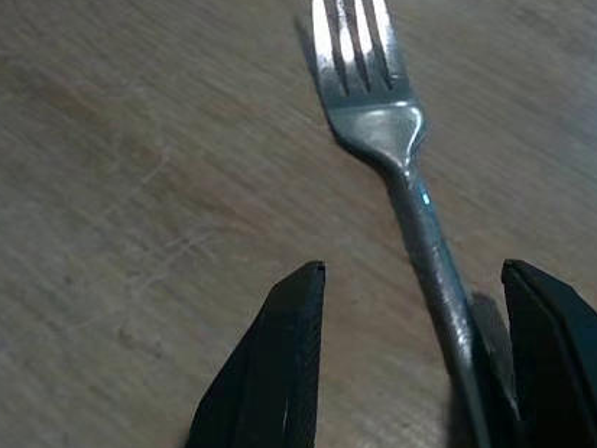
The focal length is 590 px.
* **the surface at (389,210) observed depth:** 12.4cm
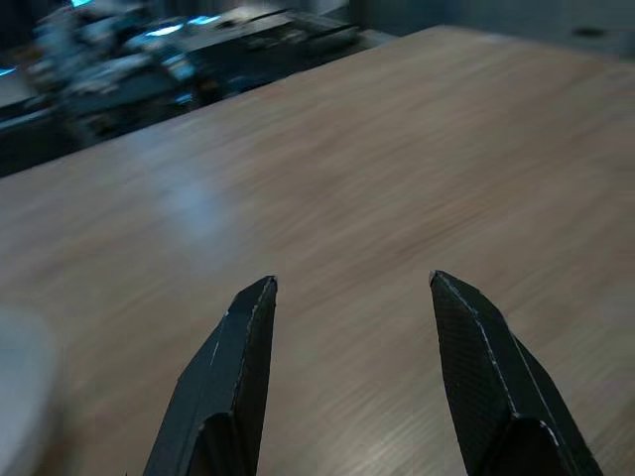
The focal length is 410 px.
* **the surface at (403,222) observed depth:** 33.9cm
